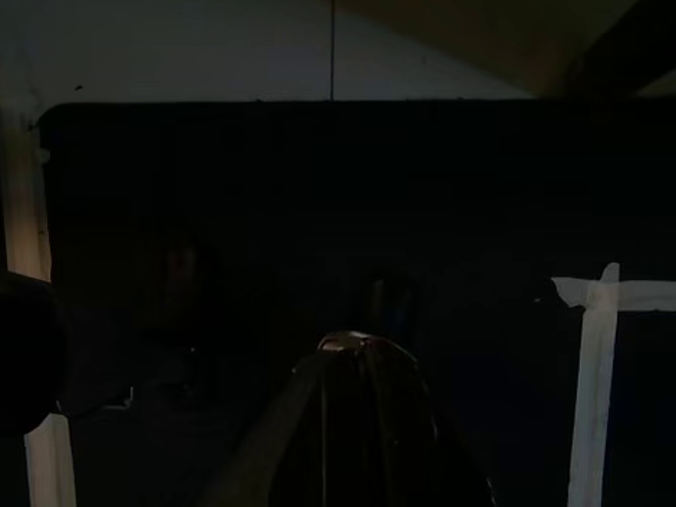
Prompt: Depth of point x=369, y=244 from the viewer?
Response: 64.0 cm.

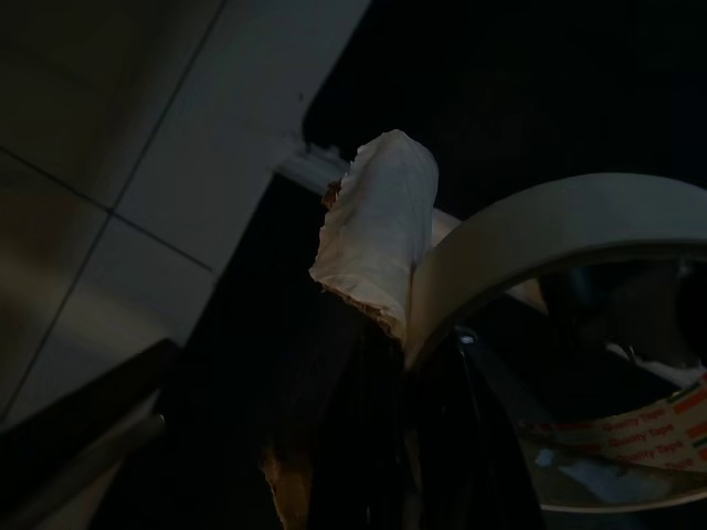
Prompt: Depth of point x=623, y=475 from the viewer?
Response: 10.8 cm.

